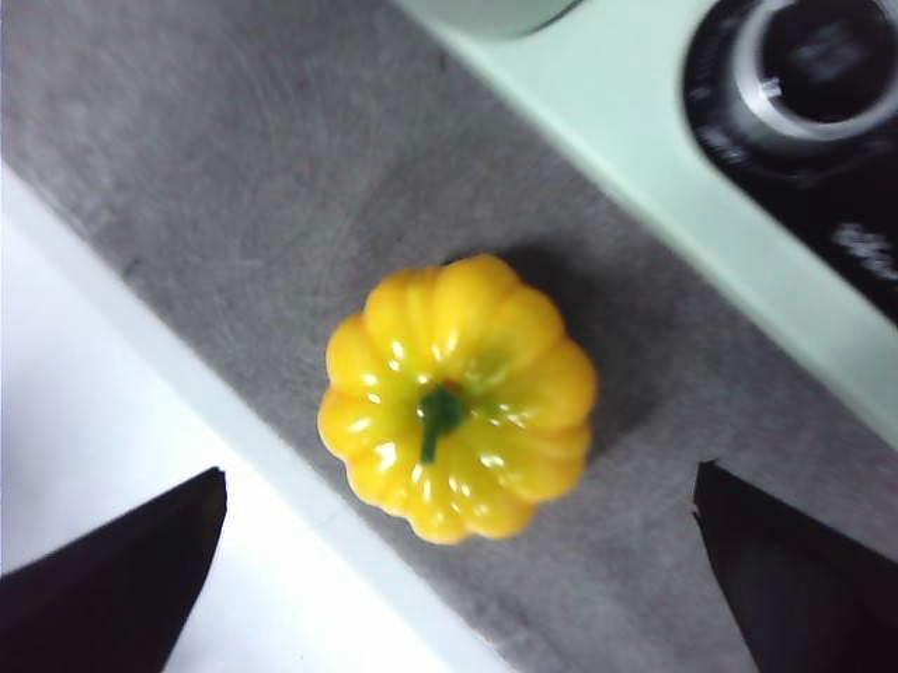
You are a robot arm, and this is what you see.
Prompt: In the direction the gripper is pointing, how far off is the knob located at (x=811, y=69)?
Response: In the pointing direction, the distance still to close between the jaws and the knob located at (x=811, y=69) is 2.9 centimetres.

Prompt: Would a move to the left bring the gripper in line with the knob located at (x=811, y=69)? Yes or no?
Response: No.

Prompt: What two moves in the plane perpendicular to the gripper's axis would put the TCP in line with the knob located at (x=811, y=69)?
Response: In gripper coordinates, pointing the fingers straight at the knob located at (x=811, y=69) calls for a shift of 6.7 centimetres to the right and 7.6 centimetres up.

